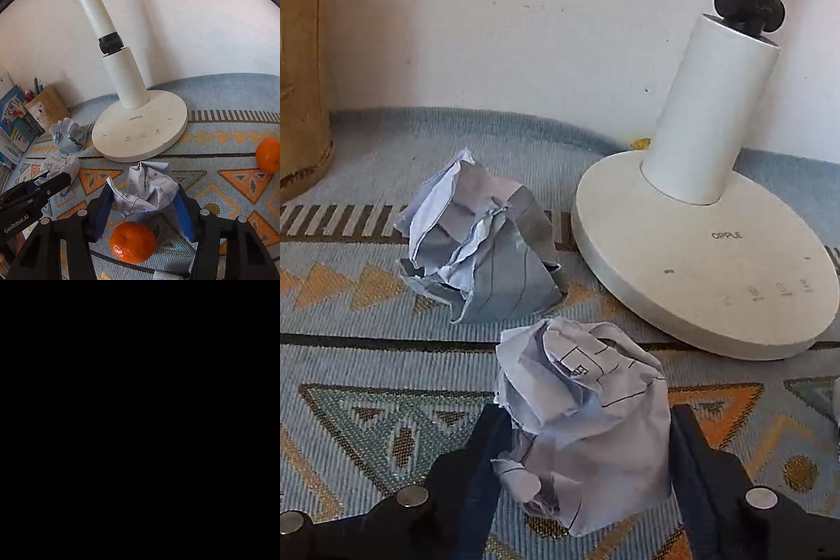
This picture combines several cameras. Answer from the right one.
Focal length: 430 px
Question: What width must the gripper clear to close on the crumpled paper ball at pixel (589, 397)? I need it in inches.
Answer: Roughly 1.6 inches.

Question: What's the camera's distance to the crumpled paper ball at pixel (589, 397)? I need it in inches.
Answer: Roughly 4.1 inches.

